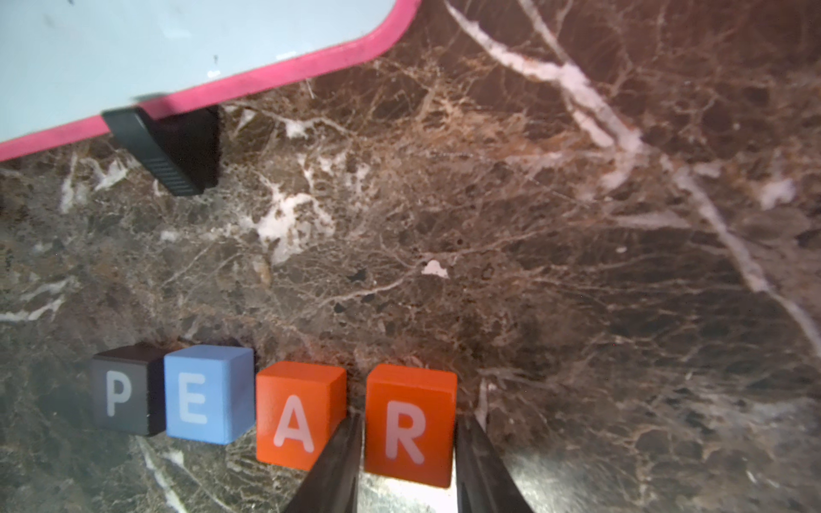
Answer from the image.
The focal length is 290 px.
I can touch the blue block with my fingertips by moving 7.4 centimeters to the left, 0.5 centimeters up and 1.6 centimeters forward.
